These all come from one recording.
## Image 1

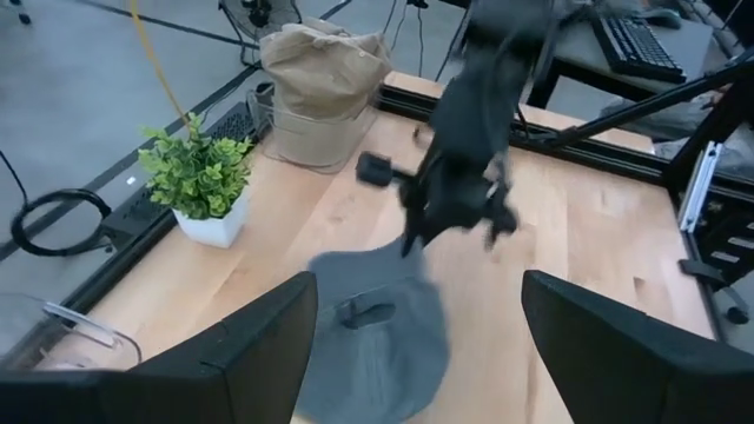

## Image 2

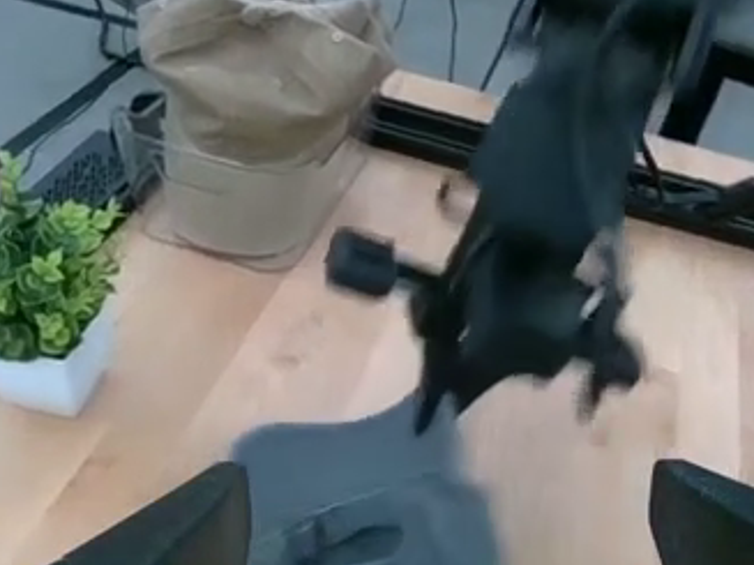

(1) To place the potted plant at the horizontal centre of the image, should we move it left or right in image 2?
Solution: Right
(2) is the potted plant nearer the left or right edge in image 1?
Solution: Left
